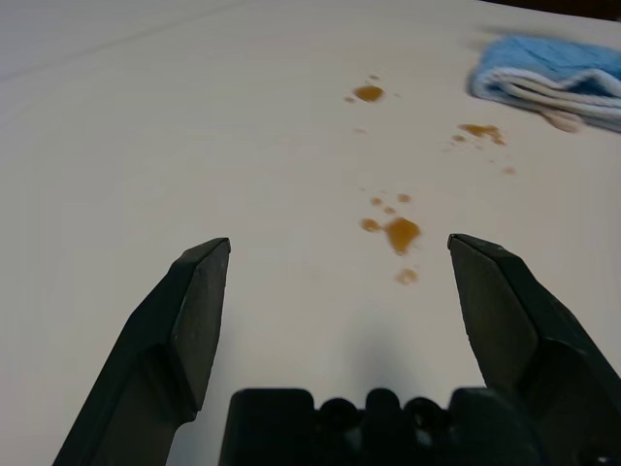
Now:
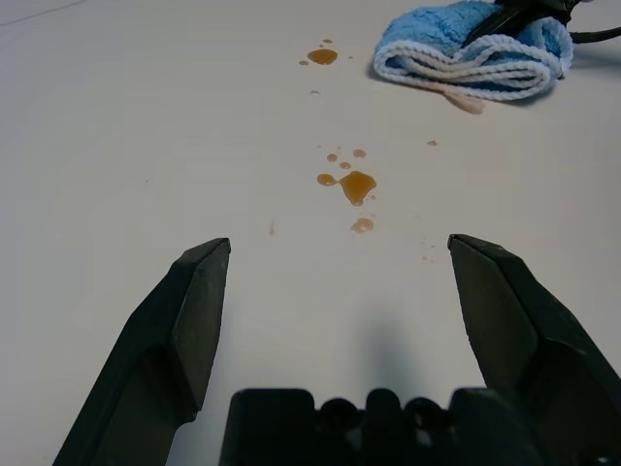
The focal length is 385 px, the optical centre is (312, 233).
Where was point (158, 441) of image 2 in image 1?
on the gripper
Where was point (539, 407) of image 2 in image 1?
on the gripper
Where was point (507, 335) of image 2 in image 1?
on the gripper
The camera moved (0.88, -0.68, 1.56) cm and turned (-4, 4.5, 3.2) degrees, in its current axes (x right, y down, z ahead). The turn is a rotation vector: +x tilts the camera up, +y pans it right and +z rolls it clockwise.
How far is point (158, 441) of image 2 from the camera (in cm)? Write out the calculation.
In image 1: it moves with the camera, so can't triangulate
Estimated depth ≈ 7.7 cm
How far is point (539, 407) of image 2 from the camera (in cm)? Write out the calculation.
In image 1: it moves with the camera, so can't triangulate
Estimated depth ≈ 7.9 cm
